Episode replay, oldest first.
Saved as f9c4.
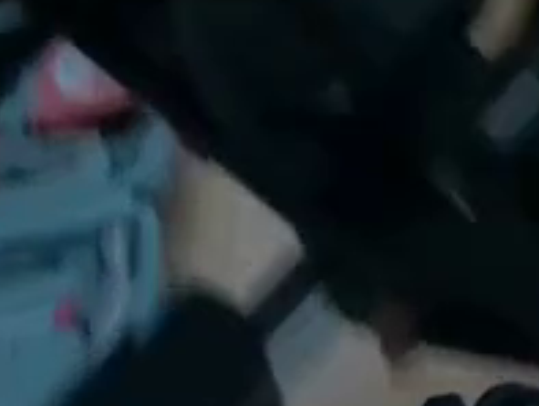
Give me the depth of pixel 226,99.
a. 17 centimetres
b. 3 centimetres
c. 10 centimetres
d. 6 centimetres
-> a
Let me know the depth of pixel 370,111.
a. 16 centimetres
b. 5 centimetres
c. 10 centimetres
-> a
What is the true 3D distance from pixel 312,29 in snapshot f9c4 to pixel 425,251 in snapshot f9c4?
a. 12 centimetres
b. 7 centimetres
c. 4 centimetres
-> c
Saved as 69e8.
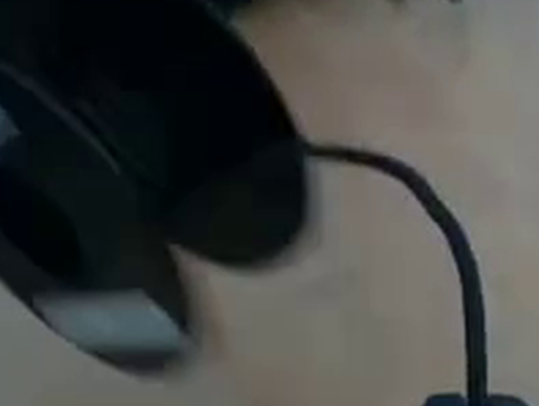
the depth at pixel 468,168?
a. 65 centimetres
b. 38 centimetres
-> b
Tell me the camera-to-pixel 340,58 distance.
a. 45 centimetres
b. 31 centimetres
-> a
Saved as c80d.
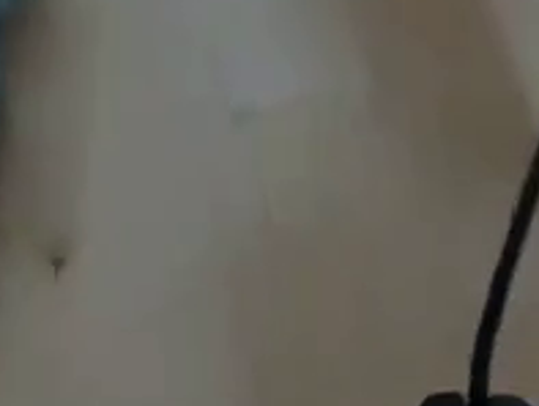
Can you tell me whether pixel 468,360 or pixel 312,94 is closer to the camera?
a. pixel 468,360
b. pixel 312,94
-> a
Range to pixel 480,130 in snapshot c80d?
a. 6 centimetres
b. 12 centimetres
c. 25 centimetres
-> c
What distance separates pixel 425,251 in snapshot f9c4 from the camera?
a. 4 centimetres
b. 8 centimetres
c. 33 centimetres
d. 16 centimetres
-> d
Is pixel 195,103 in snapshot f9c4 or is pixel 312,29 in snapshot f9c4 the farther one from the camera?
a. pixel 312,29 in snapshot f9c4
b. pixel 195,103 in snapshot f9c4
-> b
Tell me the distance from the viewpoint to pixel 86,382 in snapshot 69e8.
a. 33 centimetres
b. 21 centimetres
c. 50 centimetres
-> a
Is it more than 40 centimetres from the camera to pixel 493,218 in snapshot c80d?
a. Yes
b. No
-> b
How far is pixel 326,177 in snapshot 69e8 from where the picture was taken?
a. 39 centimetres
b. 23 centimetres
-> a
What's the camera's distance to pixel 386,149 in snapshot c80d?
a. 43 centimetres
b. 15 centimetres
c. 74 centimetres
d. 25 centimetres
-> d
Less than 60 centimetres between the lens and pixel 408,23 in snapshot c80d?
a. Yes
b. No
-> a
